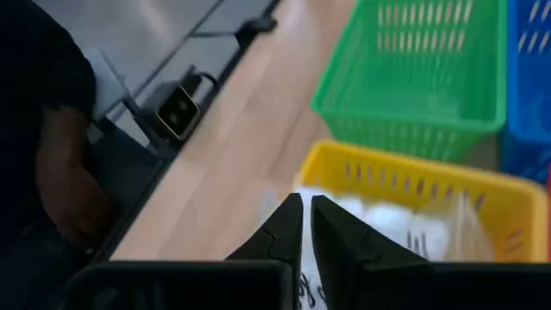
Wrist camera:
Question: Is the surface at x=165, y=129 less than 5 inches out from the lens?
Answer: no

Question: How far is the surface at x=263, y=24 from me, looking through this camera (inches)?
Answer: Maybe 14.9 inches.

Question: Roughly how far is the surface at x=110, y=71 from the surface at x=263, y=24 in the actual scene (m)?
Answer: 0.425 metres or so.

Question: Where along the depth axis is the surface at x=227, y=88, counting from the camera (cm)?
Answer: Approximately 32.8 centimetres.

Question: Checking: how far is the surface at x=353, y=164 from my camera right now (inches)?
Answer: I'd estimate 6.6 inches.

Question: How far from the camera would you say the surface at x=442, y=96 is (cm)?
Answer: The camera is 23.3 centimetres from the surface at x=442, y=96.

